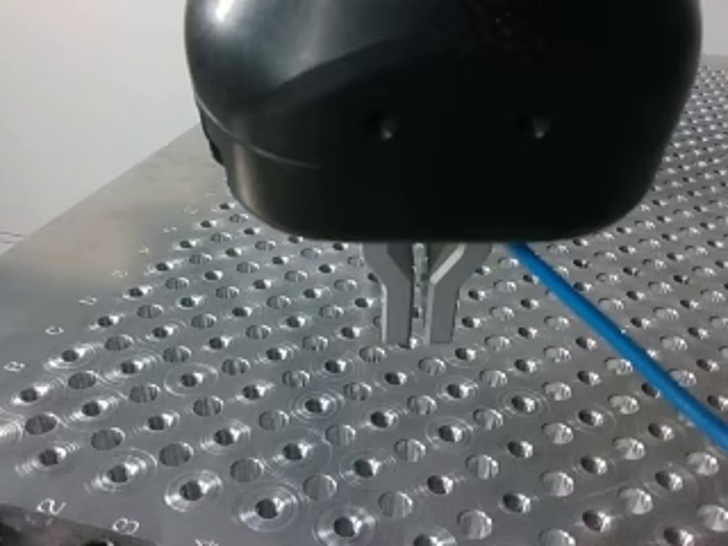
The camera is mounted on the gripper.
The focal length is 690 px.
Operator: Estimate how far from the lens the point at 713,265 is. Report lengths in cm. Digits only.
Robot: 29.8
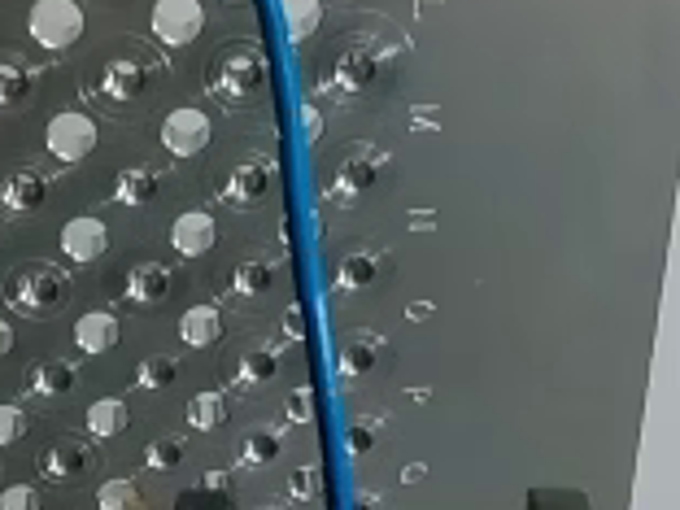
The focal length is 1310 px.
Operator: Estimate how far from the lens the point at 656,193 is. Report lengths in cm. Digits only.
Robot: 25.2
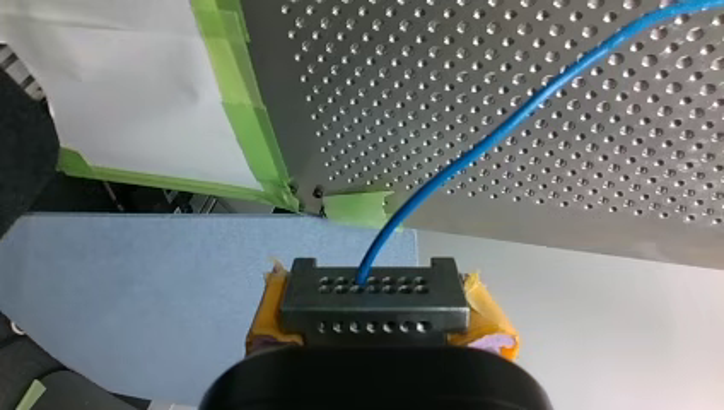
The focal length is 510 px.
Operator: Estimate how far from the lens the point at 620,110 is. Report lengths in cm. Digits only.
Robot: 37.0
